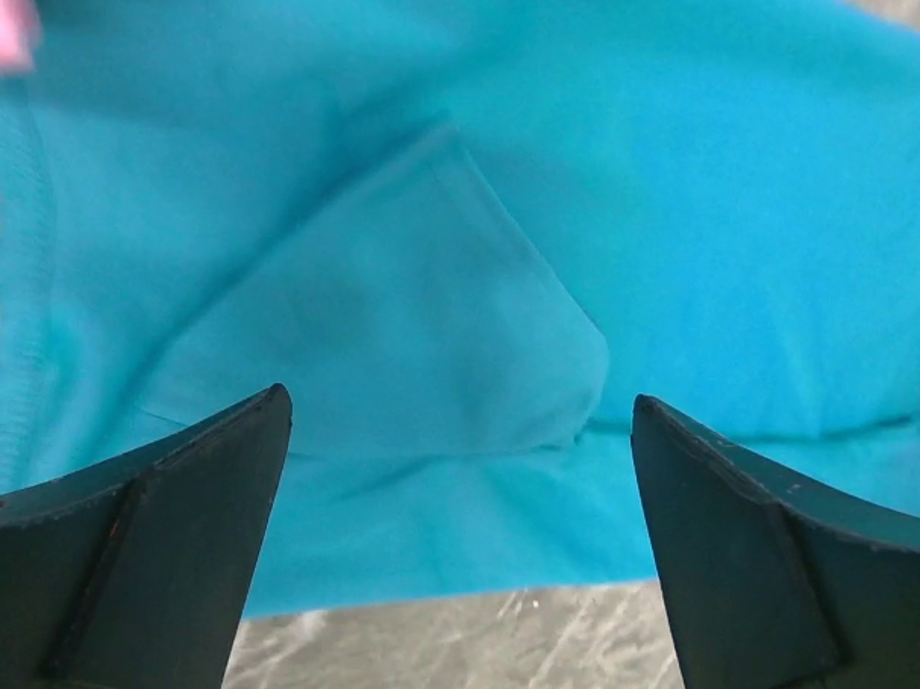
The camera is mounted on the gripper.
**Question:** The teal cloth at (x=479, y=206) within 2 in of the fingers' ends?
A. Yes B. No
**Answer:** B.

